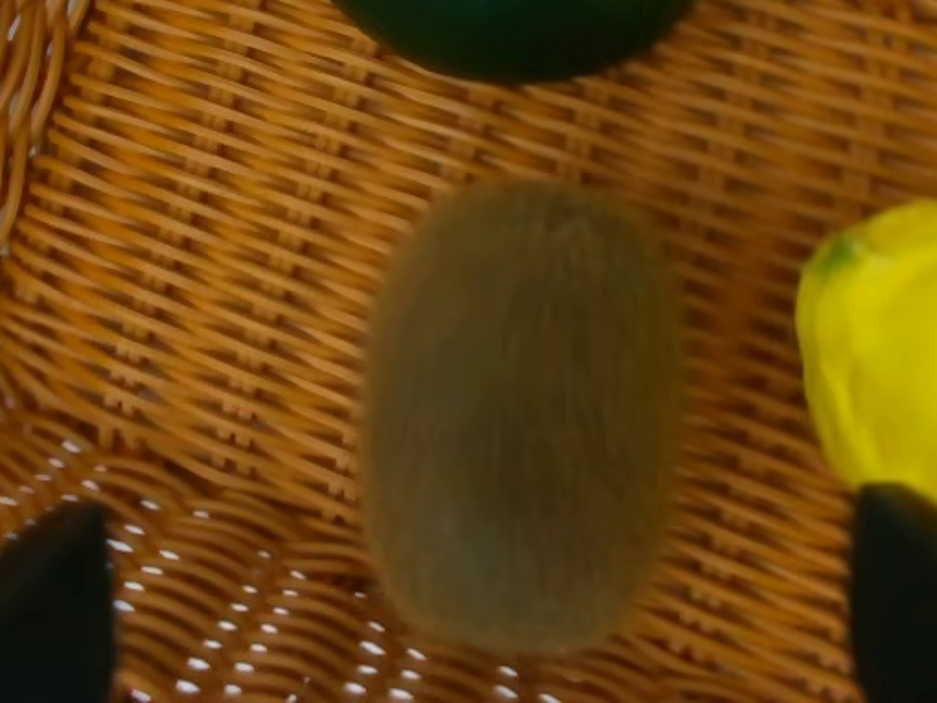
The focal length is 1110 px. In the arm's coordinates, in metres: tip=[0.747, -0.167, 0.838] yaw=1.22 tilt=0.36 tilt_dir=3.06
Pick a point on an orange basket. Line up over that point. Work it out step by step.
Orange basket: at (142, 170)
Going straight down, the gripper lands at: (512, 396)
Offset right in the image ≈ -0.079 m
Offset up in the image ≈ 0.046 m
Image right, in the arm's axes = (cos(yaw), sin(yaw)) = (cos(1.22), sin(1.22)) = (0.344, 0.939)
Image up, in the arm's axes = (-sin(yaw), cos(yaw)) = (-0.939, 0.344)
Move = offset right · image right + offset up · image up = -0.079 · (0.344, 0.939) + 0.046 · (-0.939, 0.344) = (-0.070, -0.058) m
Target = tip + move = (0.747, -0.167) + (-0.070, -0.058) = (0.677, -0.225) m
Distance to move = √((-0.070)² + (-0.058)²) = 0.091 m
Lined up already (within 0.02 m)? 0.091 ≥ 0.02, so no
